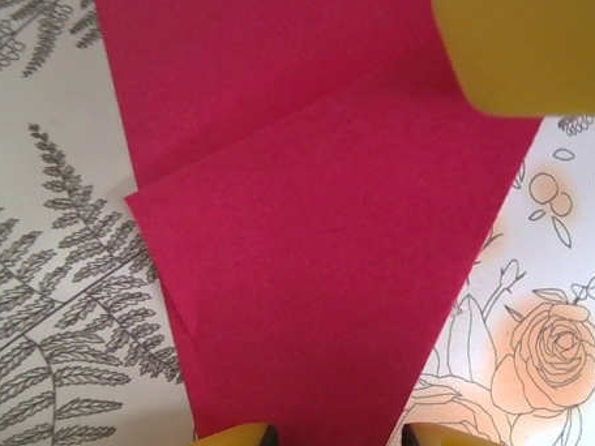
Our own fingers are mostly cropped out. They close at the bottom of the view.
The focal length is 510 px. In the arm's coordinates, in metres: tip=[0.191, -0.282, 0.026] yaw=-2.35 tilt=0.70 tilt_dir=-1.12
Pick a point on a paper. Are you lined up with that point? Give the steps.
Paper: at (316, 245)
Where the gripper would land if lowered vertically: (326, 437)
Error right in the picture: about -0.003 m
Error up in the picture: about 0.040 m
Picture right, in the arm's axes = (cos(yaw), sin(yaw)) = (cos(-2.35), sin(-2.35)) = (-0.703, -0.711)
Picture up, in the arm's axes = (-sin(yaw), cos(yaw)) = (0.711, -0.703)
Move = error right * picture right + error up * picture up = -0.003 * (-0.703, -0.711) + 0.040 * (0.711, -0.703) = (0.031, -0.026) m
Goal = tip + move = (0.191, -0.282) + (0.031, -0.026) = (0.222, -0.308) m
Length of the move = sqrt(0.031^2 + (-0.026)^2) = 0.040 m
Lined up (within 0.02 m)? 0.040 >= 0.02, so no
